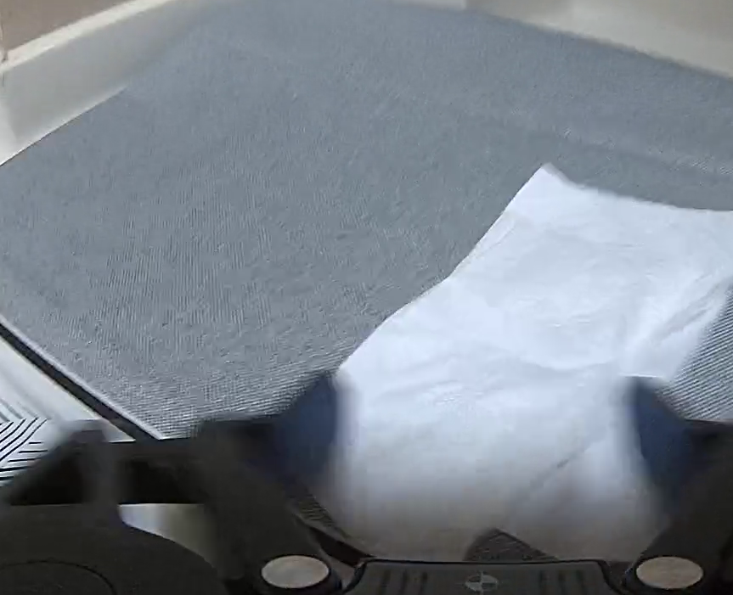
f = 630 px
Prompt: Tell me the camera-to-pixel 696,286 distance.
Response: 175 millimeters

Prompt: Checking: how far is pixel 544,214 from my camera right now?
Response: 207 millimeters

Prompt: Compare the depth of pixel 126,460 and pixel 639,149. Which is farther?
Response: pixel 639,149

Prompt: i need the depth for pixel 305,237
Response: 211 millimeters

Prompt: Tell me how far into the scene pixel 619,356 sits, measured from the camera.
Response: 159 millimeters

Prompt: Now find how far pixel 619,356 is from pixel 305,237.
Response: 107 millimeters

